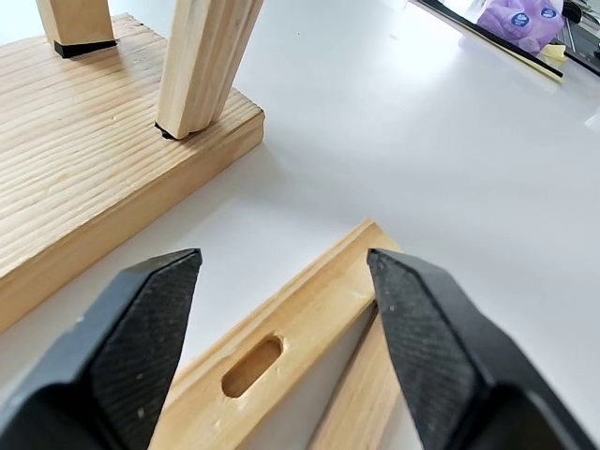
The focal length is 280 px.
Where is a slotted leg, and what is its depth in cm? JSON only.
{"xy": [211, 30], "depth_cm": 11.3}
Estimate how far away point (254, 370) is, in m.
0.12
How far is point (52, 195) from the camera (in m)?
0.13
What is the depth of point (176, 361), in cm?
8.5
